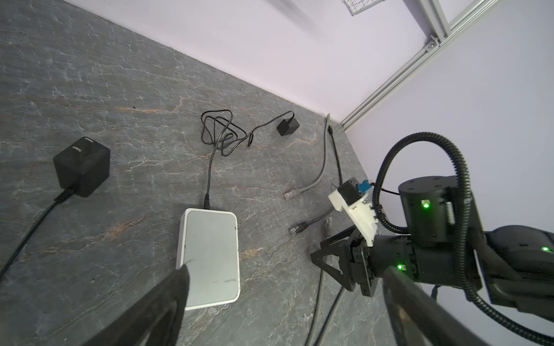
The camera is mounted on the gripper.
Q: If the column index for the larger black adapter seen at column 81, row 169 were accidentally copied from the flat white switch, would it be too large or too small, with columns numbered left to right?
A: too large
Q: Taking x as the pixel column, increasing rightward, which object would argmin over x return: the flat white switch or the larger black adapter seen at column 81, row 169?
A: the larger black adapter
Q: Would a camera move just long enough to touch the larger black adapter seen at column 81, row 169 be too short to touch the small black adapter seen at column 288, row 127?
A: yes
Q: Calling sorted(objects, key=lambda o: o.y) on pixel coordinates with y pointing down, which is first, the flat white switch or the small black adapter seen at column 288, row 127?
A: the small black adapter
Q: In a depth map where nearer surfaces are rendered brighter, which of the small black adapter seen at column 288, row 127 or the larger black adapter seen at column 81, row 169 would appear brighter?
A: the larger black adapter
